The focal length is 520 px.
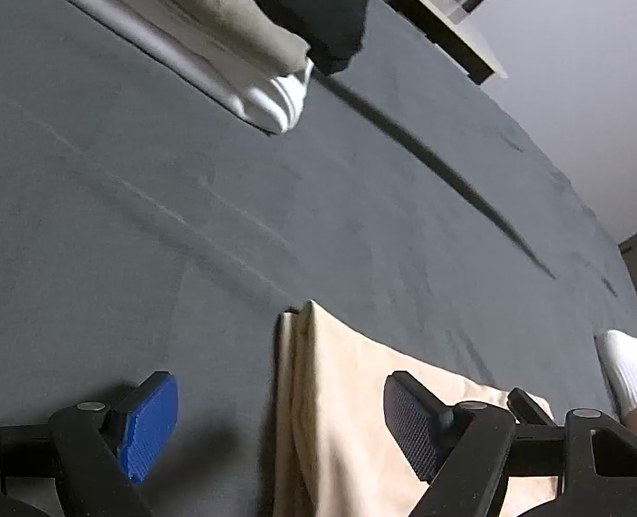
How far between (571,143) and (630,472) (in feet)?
7.79

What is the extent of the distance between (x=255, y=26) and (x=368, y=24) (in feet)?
0.96

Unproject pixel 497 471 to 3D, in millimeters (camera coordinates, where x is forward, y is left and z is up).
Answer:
(81, -31, -36)

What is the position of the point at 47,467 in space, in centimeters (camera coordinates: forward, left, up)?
(8.9, 5.4, -4.2)

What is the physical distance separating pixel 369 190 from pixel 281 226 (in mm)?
92

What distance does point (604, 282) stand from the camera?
690mm

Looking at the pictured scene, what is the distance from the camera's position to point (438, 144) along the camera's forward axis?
444 millimetres

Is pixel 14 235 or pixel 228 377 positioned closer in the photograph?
pixel 14 235

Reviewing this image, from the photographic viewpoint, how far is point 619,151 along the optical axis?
2145mm

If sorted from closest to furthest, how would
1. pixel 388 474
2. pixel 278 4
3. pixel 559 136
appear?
pixel 388 474
pixel 278 4
pixel 559 136

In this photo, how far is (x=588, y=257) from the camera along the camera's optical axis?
0.68 meters

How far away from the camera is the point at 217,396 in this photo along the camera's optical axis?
180 mm

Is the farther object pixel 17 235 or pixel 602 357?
pixel 602 357

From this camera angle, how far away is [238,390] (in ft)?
0.61

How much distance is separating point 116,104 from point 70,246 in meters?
0.08

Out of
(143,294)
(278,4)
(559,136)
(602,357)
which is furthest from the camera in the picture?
(559,136)

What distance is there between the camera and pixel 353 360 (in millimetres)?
227

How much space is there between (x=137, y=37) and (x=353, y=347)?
0.610 ft

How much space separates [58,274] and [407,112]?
0.35 m

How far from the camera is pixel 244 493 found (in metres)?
0.17

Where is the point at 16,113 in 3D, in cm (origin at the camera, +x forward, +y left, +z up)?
(17.3, 11.6, 5.7)

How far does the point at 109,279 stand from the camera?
0.17m
